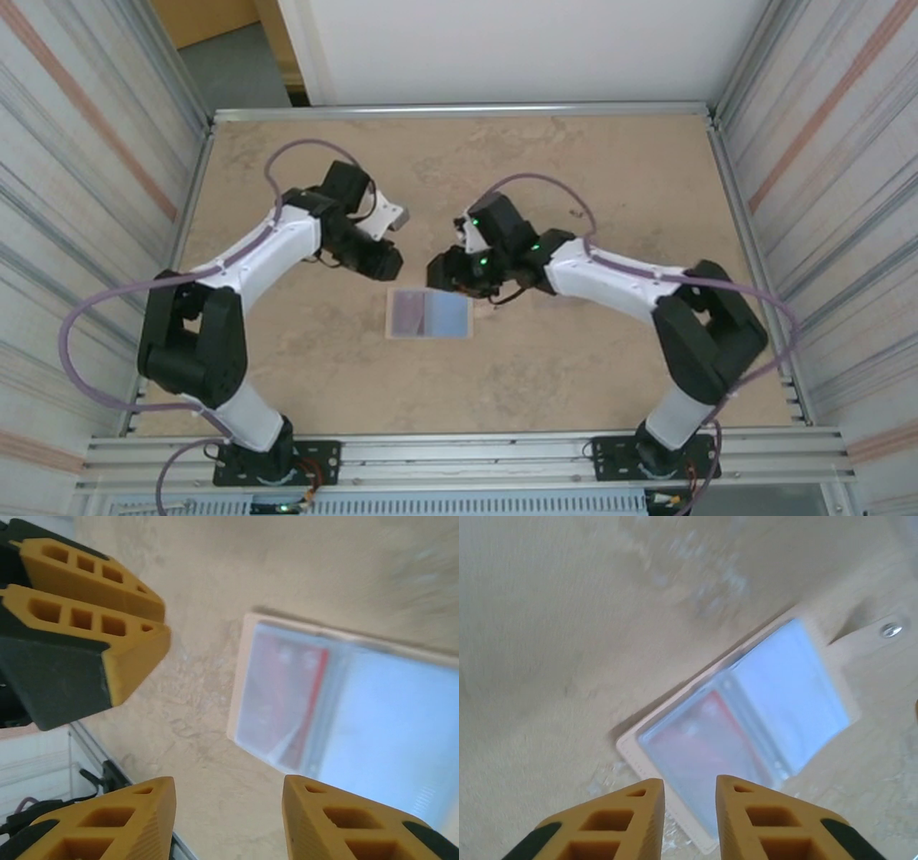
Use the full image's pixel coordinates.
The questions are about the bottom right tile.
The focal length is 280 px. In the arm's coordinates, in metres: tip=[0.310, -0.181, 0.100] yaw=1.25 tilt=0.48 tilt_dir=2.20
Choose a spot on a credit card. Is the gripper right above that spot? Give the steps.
Credit card: pixel (706, 738)
Where the gripper would land: (648, 731)
Error right in the picture ≈ 0.039 m
Error up in the picture ≈ -0.006 m
Picture right, in the arm's axes = (cos(yaw), sin(yaw)) = (cos(1.25), sin(1.25)) = (0.315, 0.949)
Picture up, in the arm's axes = (-sin(yaw), cos(yaw)) = (-0.949, 0.315)
Move = error right * picture right + error up * picture up = 0.039 * (0.315, 0.949) + (-0.006) * (-0.949, 0.315) = (0.018, 0.035) m
Target = tip + move = (0.310, -0.181) + (0.018, 0.035) = (0.328, -0.146) m
Distance to move = sqrt(0.018^2 + 0.035^2) = 0.039 m
Lined up (within 0.02 m)? 0.039 >= 0.02, so no
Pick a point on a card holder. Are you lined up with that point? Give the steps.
Card holder: pixel (796, 695)
Where the gripper would land: (648, 731)
Error right in the picture ≈ 0.107 m
Error up in the picture ≈ 0.021 m
Picture right, in the arm's axes = (cos(yaw), sin(yaw)) = (cos(1.25), sin(1.25)) = (0.315, 0.949)
Picture up, in the arm's axes = (-sin(yaw), cos(yaw)) = (-0.949, 0.315)
Move = error right * picture right + error up * picture up = 0.107 * (0.315, 0.949) + 0.021 * (-0.949, 0.315) = (0.014, 0.108) m
Target = tip + move = (0.310, -0.181) + (0.014, 0.108) = (0.324, -0.073) m
Distance to move = sqrt(0.014^2 + 0.108^2) = 0.109 m
Lined up (within 0.02 m)? 0.109 >= 0.02, so no
